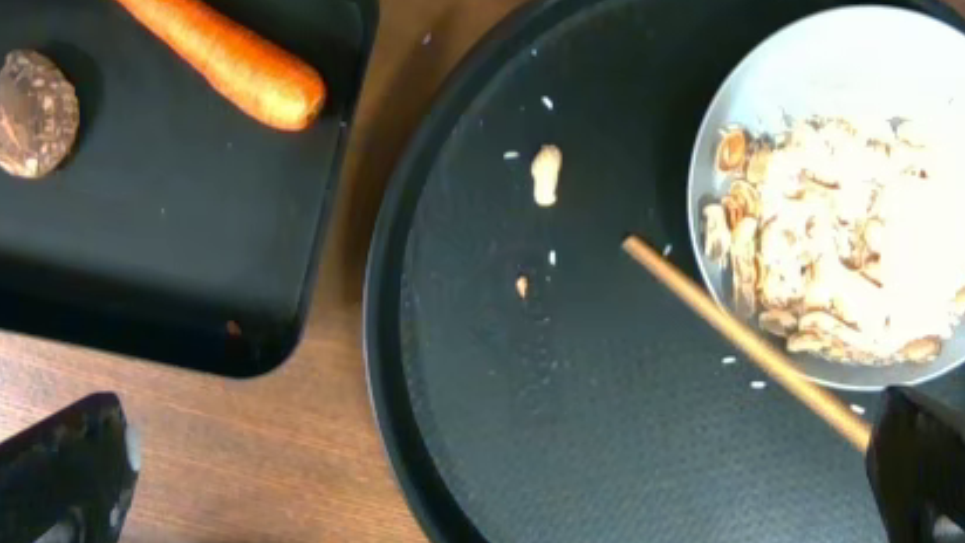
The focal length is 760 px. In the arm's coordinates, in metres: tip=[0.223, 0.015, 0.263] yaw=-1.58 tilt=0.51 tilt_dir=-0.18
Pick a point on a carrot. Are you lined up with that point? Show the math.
Carrot: at (254, 71)
Going straight down, the gripper lands at: (449, 255)
Error right in the picture ≈ -0.088 m
Error up in the picture ≈ 0.082 m
Picture right, in the arm's axes = (cos(yaw), sin(yaw)) = (cos(-1.58), sin(-1.58)) = (-0.009, -1.000)
Picture up, in the arm's axes = (-sin(yaw), cos(yaw)) = (1.000, -0.009)
Move = error right · picture right + error up · picture up = -0.088 · (-0.009, -1.000) + 0.082 · (1.000, -0.009) = (0.083, 0.087) m
Target = tip + move = (0.223, 0.015) + (0.083, 0.087) = (0.306, 0.102) m
Distance to move = √(0.083² + 0.087²) = 0.120 m
Lined up (within 0.02 m)? 0.120 ≥ 0.02, so no
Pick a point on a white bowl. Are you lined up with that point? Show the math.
White bowl: at (863, 64)
Going straight down, the gripper lands at: (449, 255)
Error right in the picture ≈ 0.206 m
Error up in the picture ≈ 0.098 m
Picture right, in the arm's axes = (cos(yaw), sin(yaw)) = (cos(-1.58), sin(-1.58)) = (-0.009, -1.000)
Picture up, in the arm's axes = (-sin(yaw), cos(yaw)) = (1.000, -0.009)
Move = error right · picture right + error up · picture up = 0.206 · (-0.009, -1.000) + 0.098 · (1.000, -0.009) = (0.096, -0.207) m
Target = tip + move = (0.223, 0.015) + (0.096, -0.207) = (0.319, -0.192) m
Distance to move = √(0.096² + (-0.207)²) = 0.228 m
Lined up (within 0.02 m)? 0.228 ≥ 0.02, so no
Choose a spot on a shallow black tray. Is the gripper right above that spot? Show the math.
Shallow black tray: at (139, 256)
Going straight down, the gripper lands at: (449, 255)
Error right in the picture ≈ -0.145 m
Error up in the picture ≈ -0.001 m
Picture right, in the arm's axes = (cos(yaw), sin(yaw)) = (cos(-1.58), sin(-1.58)) = (-0.009, -1.000)
Picture up, in the arm's axes = (-sin(yaw), cos(yaw)) = (1.000, -0.009)
Move = error right · picture right + error up · picture up = -0.145 · (-0.009, -1.000) + (-0.001) · (1.000, -0.009) = (0.000, 0.145) m
Target = tip + move = (0.223, 0.015) + (0.000, 0.145) = (0.223, 0.160) m
Distance to move = √(0.000² + 0.145²) = 0.145 m
Lined up (within 0.02 m)? 0.145 ≥ 0.02, so no
